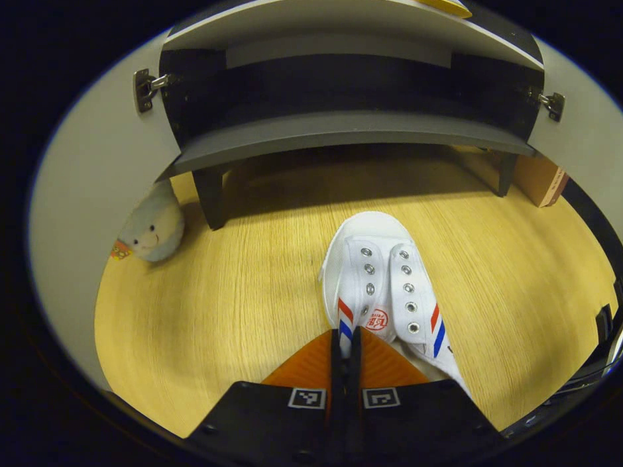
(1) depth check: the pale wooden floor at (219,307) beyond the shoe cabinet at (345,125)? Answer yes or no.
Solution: yes
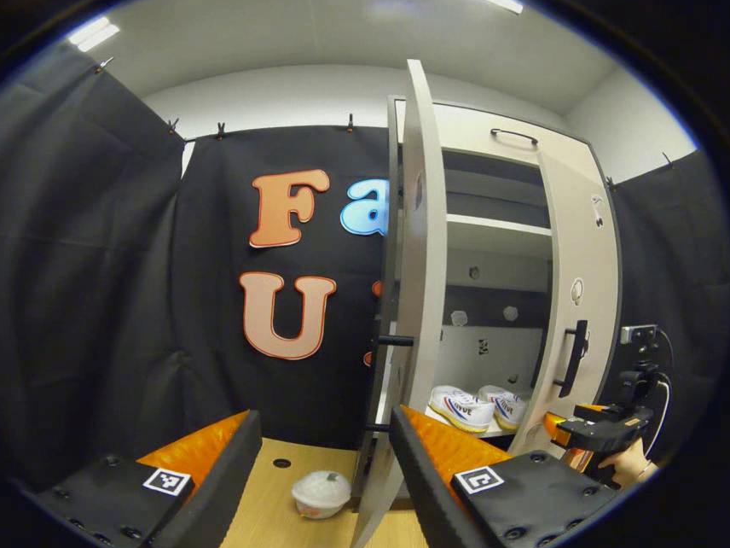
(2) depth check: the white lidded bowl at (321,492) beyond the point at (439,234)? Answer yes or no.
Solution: yes
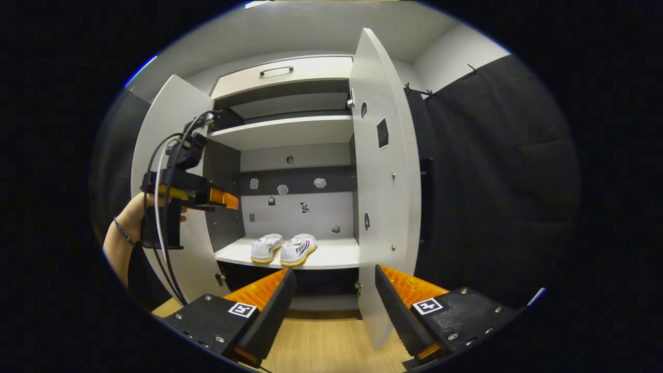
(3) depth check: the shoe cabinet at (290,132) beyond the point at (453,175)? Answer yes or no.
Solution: no
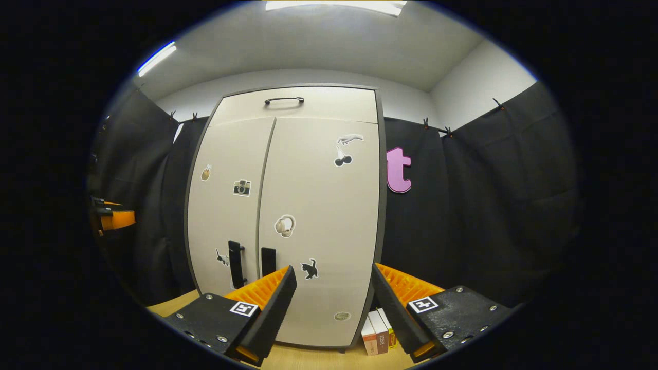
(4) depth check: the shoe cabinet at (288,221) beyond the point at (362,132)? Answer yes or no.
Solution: no
